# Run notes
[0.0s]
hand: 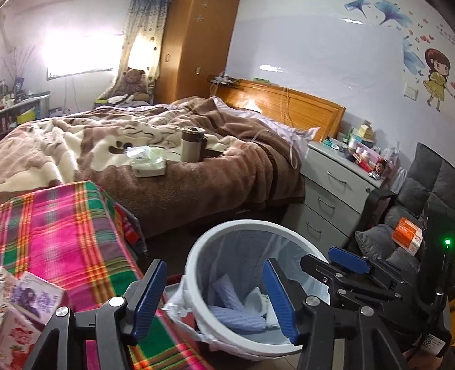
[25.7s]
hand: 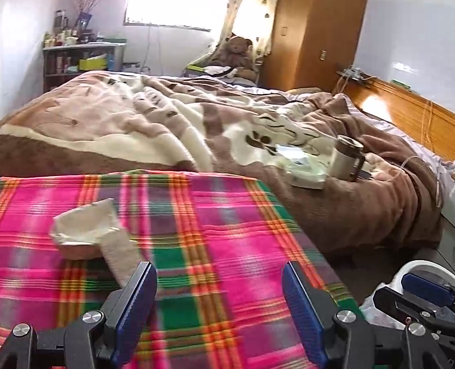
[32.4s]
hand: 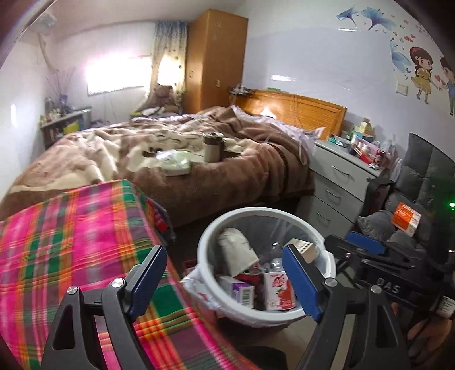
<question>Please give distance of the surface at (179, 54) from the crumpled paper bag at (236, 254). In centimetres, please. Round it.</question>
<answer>277 centimetres</answer>
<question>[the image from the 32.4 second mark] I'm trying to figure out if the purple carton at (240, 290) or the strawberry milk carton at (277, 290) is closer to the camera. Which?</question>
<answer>the purple carton</answer>
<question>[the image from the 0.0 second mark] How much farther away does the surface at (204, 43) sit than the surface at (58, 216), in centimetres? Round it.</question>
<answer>145 centimetres</answer>
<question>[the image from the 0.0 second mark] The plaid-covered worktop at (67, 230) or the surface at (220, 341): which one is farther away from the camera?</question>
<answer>the plaid-covered worktop at (67, 230)</answer>
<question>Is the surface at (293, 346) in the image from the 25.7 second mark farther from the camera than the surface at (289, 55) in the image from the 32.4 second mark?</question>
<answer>nope</answer>
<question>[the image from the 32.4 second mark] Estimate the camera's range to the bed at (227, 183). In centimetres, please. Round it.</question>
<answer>67 centimetres</answer>
